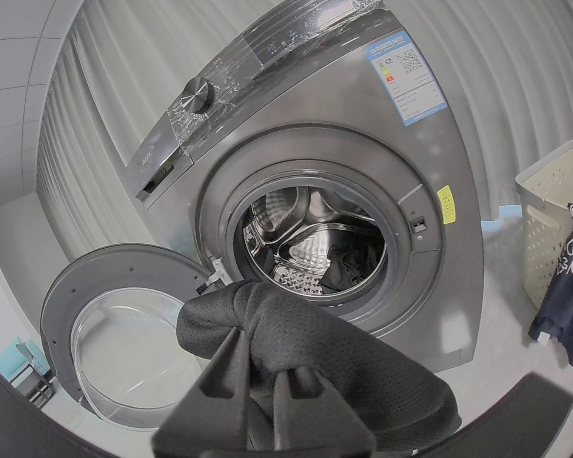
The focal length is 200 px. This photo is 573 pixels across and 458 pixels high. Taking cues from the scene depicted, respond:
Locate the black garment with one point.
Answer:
(347, 361)

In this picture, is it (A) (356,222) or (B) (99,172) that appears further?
(B) (99,172)

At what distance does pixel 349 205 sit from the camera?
1.843 feet

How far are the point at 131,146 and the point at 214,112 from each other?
1.078m

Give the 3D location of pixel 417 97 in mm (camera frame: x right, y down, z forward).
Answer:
(167, -156, 190)

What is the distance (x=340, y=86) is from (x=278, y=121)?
0.306 feet

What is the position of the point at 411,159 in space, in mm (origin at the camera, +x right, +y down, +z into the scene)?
(164, -87, 227)

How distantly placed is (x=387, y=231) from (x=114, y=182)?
5.196 feet

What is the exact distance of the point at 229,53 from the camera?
0.214 m

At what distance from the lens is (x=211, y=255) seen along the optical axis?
410mm

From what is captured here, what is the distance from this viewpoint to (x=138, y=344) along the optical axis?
0.900ft

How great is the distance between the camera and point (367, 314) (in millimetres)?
352

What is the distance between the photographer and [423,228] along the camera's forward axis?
0.864 feet

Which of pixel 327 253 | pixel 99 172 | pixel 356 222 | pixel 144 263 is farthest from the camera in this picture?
pixel 99 172

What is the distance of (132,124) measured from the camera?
83.1cm

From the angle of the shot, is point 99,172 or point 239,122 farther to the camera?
point 99,172

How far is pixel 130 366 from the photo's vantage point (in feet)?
0.861

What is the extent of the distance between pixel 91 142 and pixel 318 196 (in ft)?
5.567
